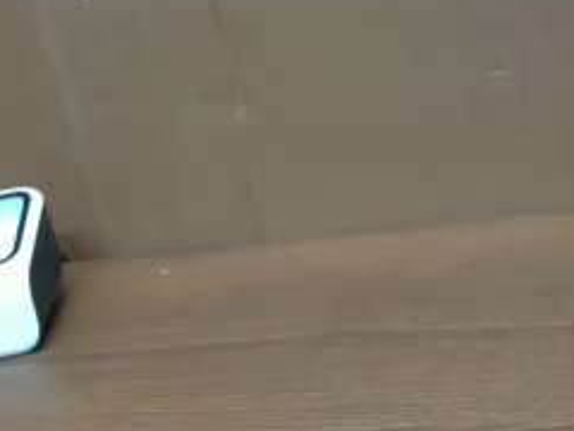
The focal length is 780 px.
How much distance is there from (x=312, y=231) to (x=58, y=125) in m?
0.230

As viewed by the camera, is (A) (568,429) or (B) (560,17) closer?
(A) (568,429)

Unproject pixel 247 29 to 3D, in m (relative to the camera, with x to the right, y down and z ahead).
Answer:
(-0.030, -0.137, 0.591)

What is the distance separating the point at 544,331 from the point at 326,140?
234 millimetres

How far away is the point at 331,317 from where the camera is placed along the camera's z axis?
1.693ft

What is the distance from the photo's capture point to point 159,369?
491mm

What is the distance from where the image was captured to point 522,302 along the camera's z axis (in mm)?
489

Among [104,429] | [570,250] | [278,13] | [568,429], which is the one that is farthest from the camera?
[278,13]

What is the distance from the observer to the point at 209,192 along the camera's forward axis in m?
0.651

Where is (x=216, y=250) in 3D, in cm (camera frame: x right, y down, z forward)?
(-6.1, 3.0, 65.8)

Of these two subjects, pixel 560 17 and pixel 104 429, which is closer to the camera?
pixel 104 429

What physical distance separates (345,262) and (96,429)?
0.767 ft

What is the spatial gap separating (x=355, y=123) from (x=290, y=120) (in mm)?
50

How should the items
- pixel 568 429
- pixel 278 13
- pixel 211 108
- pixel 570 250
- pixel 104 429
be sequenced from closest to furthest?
pixel 568 429 → pixel 104 429 → pixel 570 250 → pixel 278 13 → pixel 211 108

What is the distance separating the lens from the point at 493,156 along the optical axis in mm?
595

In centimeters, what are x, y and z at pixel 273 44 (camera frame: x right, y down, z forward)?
(-1.1, -12.6, 59.2)

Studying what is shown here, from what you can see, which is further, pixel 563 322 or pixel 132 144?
pixel 132 144

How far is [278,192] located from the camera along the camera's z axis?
639 mm

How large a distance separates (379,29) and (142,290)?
264 millimetres

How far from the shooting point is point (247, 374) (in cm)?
46.7

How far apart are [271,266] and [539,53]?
0.245 metres

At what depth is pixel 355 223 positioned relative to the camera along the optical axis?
637 mm

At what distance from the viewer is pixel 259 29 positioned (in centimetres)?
58.9
